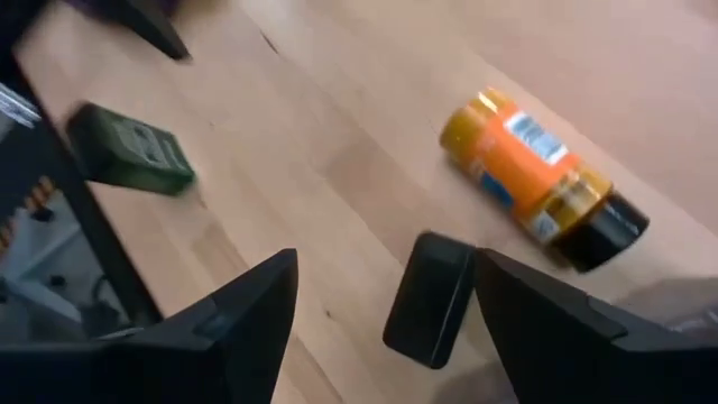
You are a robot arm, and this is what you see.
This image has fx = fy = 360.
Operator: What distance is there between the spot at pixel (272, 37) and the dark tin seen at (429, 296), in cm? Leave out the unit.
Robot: 26.4
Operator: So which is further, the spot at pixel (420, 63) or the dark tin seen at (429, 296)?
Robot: spot at pixel (420, 63)
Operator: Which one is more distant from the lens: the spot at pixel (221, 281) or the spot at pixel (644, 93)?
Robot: spot at pixel (221, 281)
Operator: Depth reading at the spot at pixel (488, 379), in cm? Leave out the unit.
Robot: 23.1
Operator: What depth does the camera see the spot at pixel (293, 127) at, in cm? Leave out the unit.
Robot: 30.0
